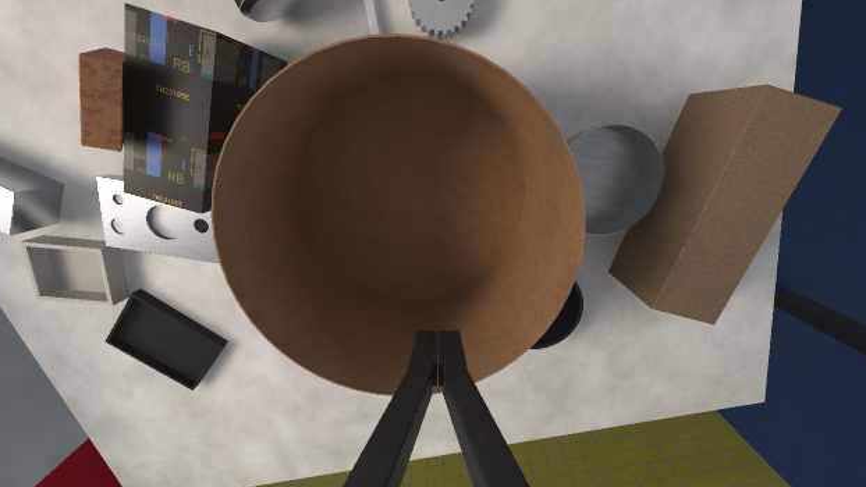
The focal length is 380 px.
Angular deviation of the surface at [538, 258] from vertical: 0 degrees
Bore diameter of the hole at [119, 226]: 1.5 cm
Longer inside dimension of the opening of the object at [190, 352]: 9.1 cm
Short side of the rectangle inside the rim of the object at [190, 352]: 6.2 cm
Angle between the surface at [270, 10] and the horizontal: 90 degrees
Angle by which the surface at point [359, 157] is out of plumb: 90 degrees
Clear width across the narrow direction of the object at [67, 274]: 4.9 cm
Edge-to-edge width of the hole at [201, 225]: 1.3 cm
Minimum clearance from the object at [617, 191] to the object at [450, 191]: 1.3 cm
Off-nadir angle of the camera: 17 degrees
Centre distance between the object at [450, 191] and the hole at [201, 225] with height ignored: 18.9 cm
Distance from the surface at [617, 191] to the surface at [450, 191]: 14.6 cm
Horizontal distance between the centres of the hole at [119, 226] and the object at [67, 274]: 7.1 cm
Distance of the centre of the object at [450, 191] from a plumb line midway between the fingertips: 3.0 cm
